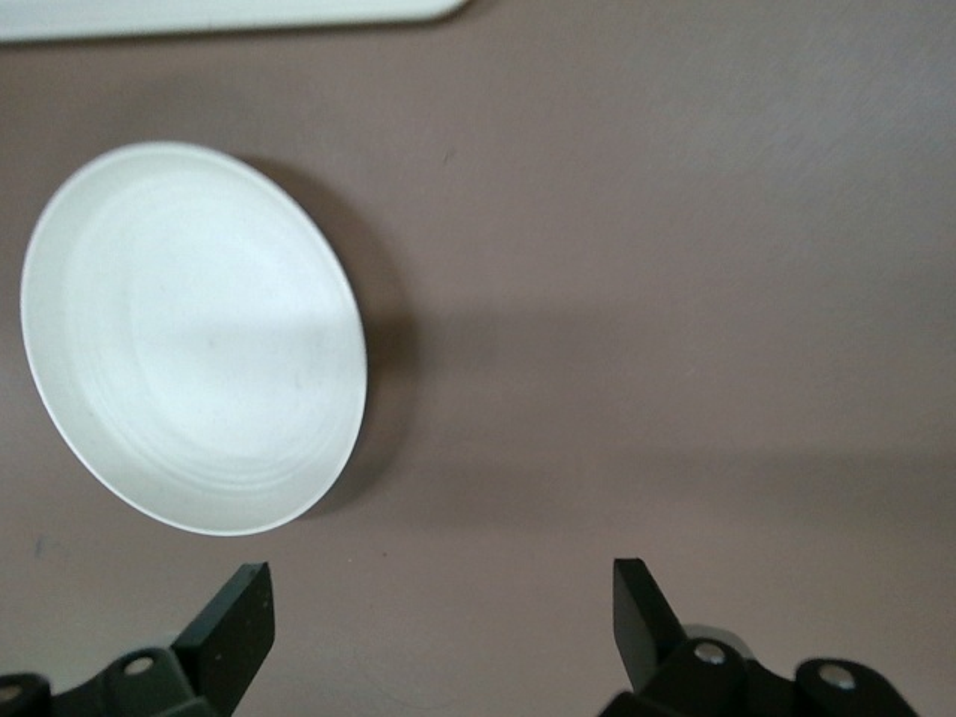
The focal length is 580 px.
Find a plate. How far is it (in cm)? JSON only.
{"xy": [194, 339], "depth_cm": 30.8}
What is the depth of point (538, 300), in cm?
26.1
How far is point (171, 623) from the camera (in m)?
0.369
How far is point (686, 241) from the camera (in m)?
0.238
